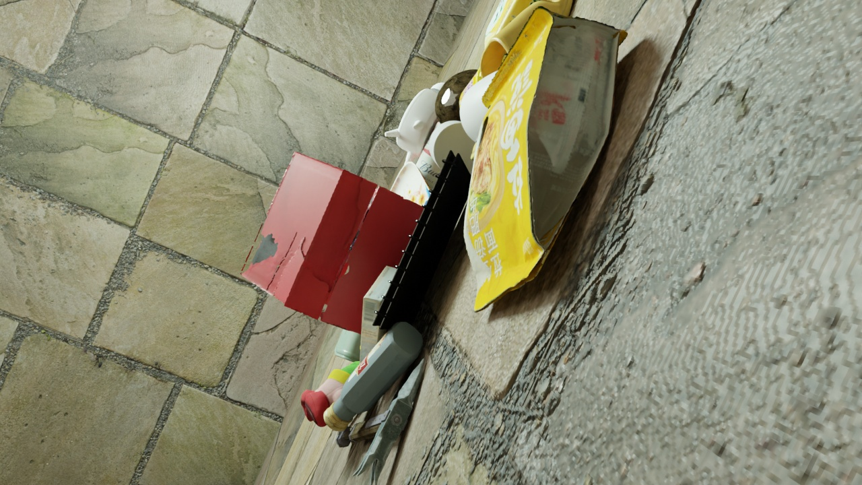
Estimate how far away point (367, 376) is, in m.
0.748
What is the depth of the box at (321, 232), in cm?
90.6
